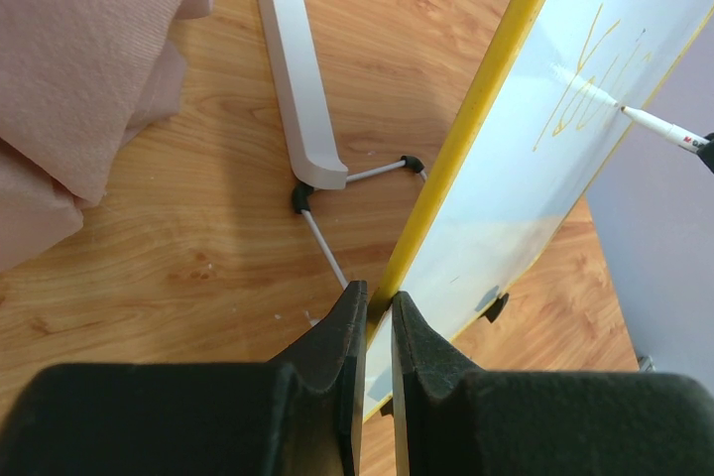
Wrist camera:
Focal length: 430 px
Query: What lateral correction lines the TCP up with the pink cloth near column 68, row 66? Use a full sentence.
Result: To be in line with the pink cloth, the fingertips should slide 3 centimeters left.
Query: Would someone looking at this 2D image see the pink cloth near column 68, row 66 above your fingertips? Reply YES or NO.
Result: YES.
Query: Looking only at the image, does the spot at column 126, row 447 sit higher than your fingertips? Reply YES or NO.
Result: NO.
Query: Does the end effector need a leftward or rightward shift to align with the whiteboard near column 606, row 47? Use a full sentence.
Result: To line up with the whiteboard, the gripper must shift right.
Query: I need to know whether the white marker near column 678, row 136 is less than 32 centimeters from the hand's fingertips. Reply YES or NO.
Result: YES.
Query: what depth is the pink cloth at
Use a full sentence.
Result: The pink cloth lies at roughly 5 centimeters from the camera.
